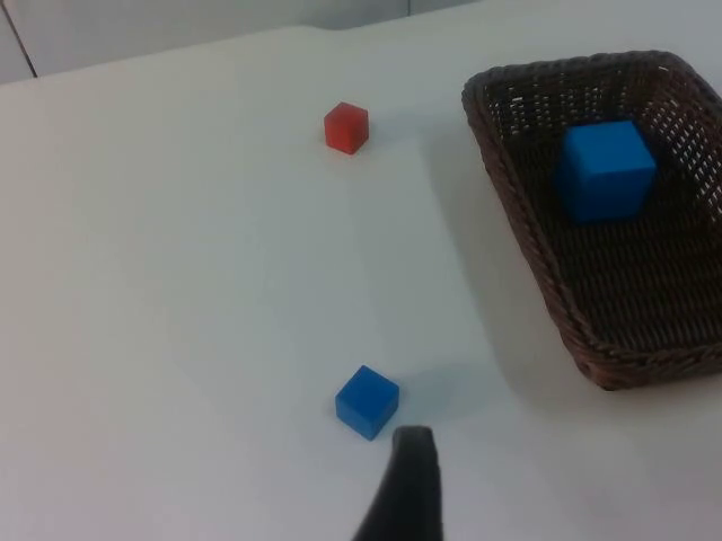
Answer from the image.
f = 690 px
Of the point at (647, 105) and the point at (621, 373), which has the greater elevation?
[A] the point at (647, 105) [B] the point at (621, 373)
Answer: [B]
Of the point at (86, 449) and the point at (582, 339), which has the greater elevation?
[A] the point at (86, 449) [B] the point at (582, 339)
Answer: [B]
